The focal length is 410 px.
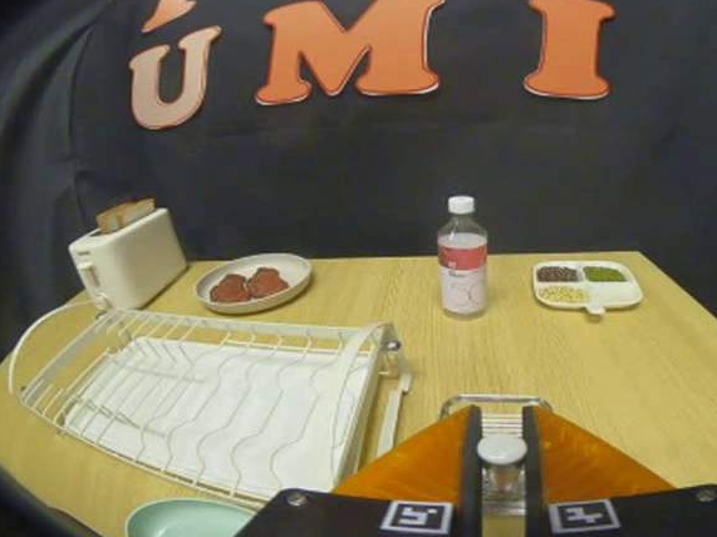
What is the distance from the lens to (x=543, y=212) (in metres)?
0.659

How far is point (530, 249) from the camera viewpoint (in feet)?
2.282

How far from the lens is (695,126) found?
501mm

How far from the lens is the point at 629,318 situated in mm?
439

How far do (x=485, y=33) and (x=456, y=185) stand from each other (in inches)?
12.06

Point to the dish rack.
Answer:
[209,394]

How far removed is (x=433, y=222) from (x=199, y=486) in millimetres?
587

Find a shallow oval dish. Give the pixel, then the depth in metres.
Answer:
(254, 282), 0.651 metres

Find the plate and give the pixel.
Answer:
(183, 535)

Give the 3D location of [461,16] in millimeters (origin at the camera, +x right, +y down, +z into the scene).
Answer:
(128, -472, 540)

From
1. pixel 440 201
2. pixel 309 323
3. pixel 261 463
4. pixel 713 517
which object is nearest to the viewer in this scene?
pixel 713 517

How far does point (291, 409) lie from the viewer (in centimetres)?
37.4

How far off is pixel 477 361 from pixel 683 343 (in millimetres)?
256

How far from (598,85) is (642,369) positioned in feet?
1.735

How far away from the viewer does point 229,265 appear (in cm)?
71.7

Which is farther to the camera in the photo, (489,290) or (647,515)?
(489,290)

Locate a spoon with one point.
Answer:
[501, 466]

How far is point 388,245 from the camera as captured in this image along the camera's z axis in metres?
0.746

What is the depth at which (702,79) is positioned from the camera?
0.458 metres

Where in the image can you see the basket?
(496,407)

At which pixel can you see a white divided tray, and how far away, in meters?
[588, 285], 0.509 meters

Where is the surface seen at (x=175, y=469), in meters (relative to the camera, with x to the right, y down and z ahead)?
(-0.185, 0.199, 0.306)

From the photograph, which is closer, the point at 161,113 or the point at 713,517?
the point at 713,517
